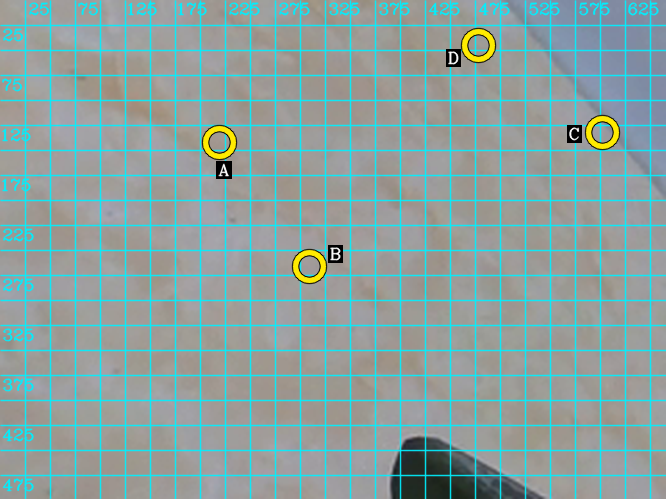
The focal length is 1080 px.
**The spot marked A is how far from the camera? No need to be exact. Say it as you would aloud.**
four hundred sixty-two millimetres

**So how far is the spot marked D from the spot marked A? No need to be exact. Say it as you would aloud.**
one hundred eighty-three millimetres

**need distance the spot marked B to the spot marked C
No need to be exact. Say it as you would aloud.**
two hundred twenty-one millimetres

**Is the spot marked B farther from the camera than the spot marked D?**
no

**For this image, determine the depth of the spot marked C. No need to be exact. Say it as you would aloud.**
six hundred seven millimetres

